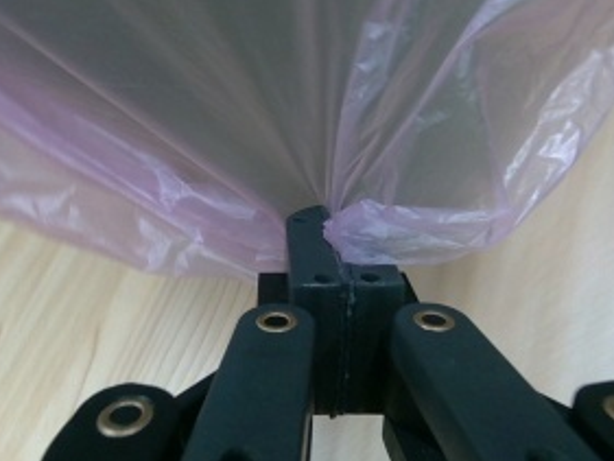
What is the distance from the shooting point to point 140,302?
0.21 m

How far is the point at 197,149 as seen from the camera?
12.4 centimetres

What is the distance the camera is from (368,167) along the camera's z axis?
124mm

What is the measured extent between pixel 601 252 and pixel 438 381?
5.16 inches

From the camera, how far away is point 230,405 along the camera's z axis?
0.06m

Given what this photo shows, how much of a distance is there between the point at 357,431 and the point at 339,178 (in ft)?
0.29

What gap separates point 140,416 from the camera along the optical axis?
5.9cm

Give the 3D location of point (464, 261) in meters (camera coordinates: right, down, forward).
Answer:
(0.058, 0.011, 0.177)

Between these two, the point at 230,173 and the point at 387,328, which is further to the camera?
the point at 230,173

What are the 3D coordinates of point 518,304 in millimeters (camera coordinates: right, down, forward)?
(72, 25, 163)

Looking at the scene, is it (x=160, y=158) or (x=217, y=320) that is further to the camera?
(x=217, y=320)

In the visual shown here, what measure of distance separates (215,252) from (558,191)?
128 mm

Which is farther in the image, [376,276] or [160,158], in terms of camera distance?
[160,158]

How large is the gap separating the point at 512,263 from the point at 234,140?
0.11 m

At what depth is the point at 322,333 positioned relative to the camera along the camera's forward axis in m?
0.09

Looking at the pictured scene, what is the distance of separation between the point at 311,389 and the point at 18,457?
0.19m

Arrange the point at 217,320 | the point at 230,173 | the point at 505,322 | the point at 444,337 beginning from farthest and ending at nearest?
the point at 217,320 > the point at 505,322 > the point at 230,173 > the point at 444,337

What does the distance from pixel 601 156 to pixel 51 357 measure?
9.73 inches

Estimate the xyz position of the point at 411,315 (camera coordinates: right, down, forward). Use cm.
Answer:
(1.8, 1.4, 8.0)

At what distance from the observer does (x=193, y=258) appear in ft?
0.53

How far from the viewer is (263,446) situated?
51mm

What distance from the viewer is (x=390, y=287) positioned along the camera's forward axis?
0.09 m

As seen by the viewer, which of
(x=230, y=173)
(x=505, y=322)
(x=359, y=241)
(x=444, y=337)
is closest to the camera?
(x=444, y=337)
